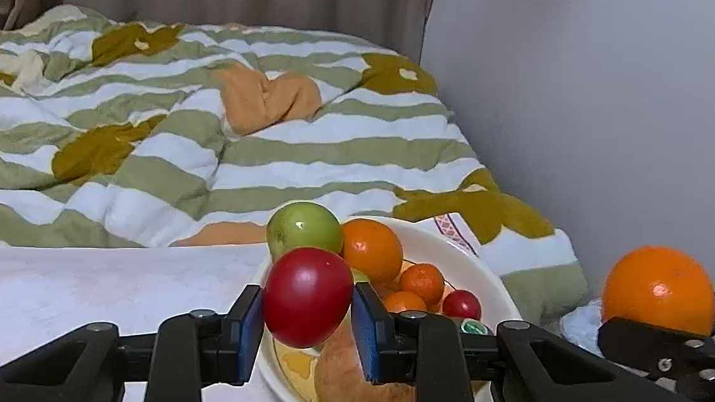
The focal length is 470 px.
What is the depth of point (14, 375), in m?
0.075
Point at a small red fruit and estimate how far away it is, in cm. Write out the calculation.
Position in the image: (307, 289)
Edge pixels: (285, 344), (325, 250)
Apparent size = √((325 − 285)² + (344 − 250)²) = 102 px
Physical size ≈ 3.3 cm
Distance = focal length × physical size / apparent size = 470 × 3.3 / 102 = 15.2 cm
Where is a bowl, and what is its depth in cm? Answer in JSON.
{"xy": [427, 249], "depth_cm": 38.5}
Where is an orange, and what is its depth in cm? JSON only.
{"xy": [655, 286], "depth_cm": 14.7}
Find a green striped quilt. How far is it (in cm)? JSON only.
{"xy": [86, 129], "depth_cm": 78.7}
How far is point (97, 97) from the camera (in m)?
0.866
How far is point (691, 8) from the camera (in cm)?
49.8
